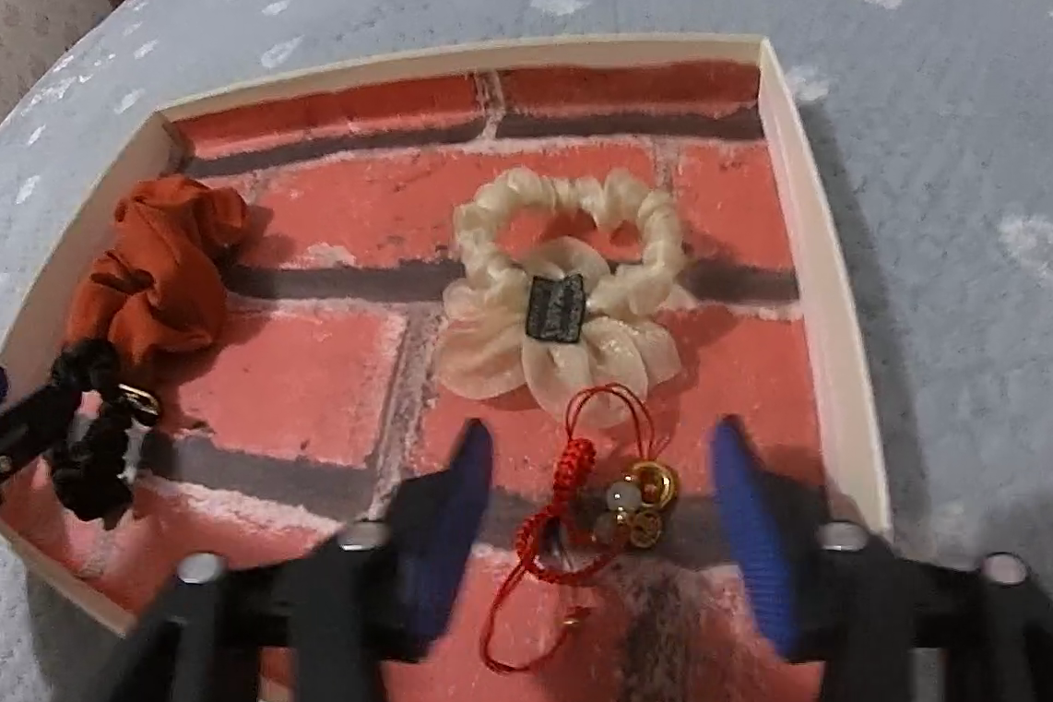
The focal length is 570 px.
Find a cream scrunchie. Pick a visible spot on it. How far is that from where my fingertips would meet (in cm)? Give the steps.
Where the fingertips would meet: pixel (604, 435), depth ~ 12.9 cm
Cream scrunchie: pixel (487, 354), depth ~ 14.8 cm
Ahead = object depth - fingertip depth = 14.8 - 12.9 = 1.9 cm
Right of the fingertips ~ -3.1 cm
Down from the fingertips ~ -1.7 cm
Straight-line distance = sqrt(ahead**2 + right**2 + down**2) = sqrt(1.9**2 + (-3.1)**2 + (-1.7)**2) = 4.0 cm
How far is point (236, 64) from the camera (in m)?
0.345
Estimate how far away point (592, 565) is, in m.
0.126
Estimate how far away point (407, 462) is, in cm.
14.8
